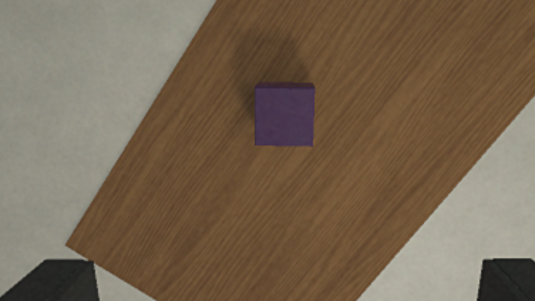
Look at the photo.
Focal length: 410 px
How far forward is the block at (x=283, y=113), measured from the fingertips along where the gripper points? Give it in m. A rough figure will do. 0.26
